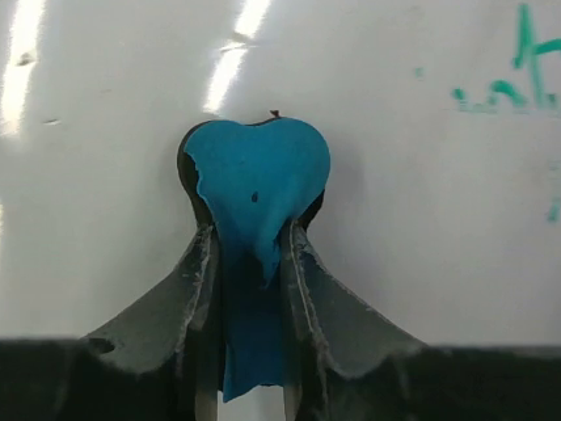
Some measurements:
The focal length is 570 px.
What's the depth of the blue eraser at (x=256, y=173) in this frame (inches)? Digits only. 5.5
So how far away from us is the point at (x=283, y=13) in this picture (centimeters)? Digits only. 17.6
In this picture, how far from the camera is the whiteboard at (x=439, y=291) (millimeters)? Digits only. 209
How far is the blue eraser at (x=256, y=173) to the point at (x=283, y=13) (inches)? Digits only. 2.6
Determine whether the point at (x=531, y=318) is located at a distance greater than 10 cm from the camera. yes
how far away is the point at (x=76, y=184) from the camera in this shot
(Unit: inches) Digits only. 6.4
